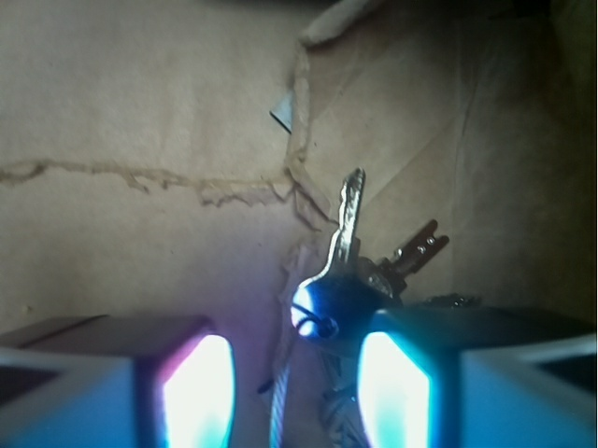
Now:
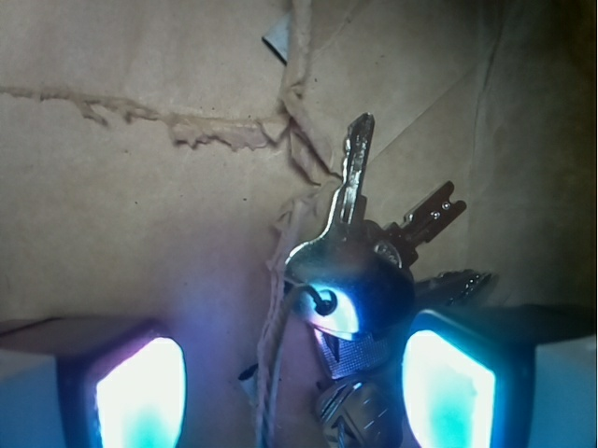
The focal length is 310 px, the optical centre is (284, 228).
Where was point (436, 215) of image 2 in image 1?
[422, 249]
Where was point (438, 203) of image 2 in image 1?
[423, 238]
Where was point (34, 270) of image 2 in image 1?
[91, 309]
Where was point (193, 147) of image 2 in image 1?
[217, 205]
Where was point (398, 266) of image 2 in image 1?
[389, 295]
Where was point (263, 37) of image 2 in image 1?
[271, 112]
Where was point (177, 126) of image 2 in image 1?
[204, 190]
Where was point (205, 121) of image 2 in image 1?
[226, 184]
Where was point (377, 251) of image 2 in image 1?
[370, 283]
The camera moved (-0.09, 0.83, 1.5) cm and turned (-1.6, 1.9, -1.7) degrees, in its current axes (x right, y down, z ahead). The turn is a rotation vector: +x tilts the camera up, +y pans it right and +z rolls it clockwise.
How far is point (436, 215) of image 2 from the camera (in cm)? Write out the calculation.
Same point in image 1: (422, 249)
Lens distortion: small
With the camera's turn undone = (422, 249) rotated by (1.6, -1.9, 1.7) degrees = (409, 244)
Disparity in y = 244 - 215 = 29 px
Pixels from centre = 244 - 228 = 16 px
Depth = (focal length * move down - pixels from centre * move ahead) / disparity = (310 * 0.83 - 16 * 1.5) / 29 = (257.3 - 24) / 29 = 233.3 / 29 = 8.0 cm
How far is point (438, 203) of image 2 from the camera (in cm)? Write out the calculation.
Same point in image 1: (423, 238)
Lens distortion: small
With the camera's turn undone = (423, 238) rotated by (1.6, -1.9, 1.7) degrees = (411, 233)
Disparity in y = 233 - 203 = 30 px
Pixels from centre = 233 - 228 = 5 px
Depth = (focal length * move down - pixels from centre * move ahead) / disparity = (310 * 0.83 - 5 * 1.5) / 30 = (257.3 - 7.5) / 30 = 249.8 / 30 = 8.3 cm
